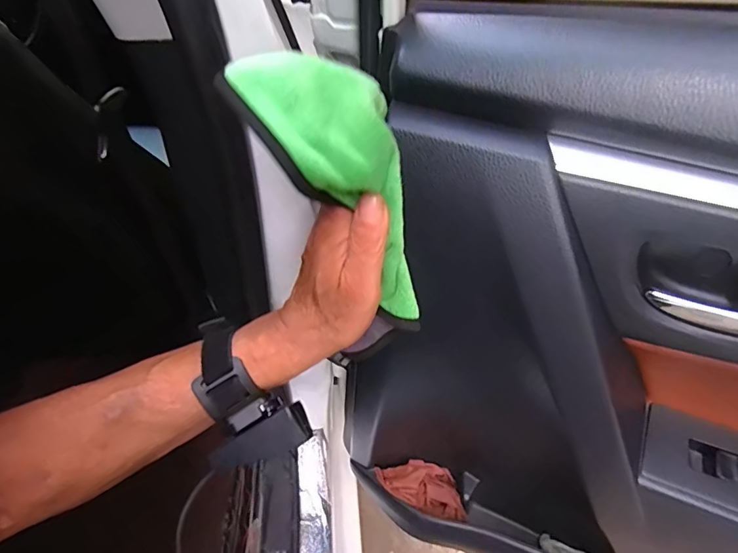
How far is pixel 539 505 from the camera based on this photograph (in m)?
0.595

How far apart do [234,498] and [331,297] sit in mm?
612

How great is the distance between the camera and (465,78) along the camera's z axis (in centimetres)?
26.6

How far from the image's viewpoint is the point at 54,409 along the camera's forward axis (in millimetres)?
297

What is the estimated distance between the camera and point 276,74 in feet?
0.831

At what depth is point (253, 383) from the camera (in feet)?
1.038

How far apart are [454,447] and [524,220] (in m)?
0.408

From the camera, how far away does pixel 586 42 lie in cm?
25.0

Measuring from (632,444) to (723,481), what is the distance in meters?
0.063

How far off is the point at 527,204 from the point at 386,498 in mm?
445

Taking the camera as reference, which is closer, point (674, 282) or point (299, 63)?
point (299, 63)

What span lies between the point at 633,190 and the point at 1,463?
388 mm

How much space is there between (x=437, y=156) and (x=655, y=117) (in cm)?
11.2

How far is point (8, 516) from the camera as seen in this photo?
27.9 cm

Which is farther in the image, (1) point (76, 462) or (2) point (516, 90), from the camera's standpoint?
(1) point (76, 462)

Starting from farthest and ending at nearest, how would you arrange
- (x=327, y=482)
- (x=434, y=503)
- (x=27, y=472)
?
(x=327, y=482) > (x=434, y=503) > (x=27, y=472)

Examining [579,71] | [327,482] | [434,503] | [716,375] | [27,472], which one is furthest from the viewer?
[327,482]

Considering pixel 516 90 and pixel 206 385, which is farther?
pixel 206 385

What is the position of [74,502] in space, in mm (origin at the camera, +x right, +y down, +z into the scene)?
(-187, 144, 302)

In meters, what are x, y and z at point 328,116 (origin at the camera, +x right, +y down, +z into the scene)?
(-0.022, -0.086, 0.255)

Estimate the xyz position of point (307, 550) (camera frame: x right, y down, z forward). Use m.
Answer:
(-0.087, 0.383, 0.664)

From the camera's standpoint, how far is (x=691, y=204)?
0.249 meters

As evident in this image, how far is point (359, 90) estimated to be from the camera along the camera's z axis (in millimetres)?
257
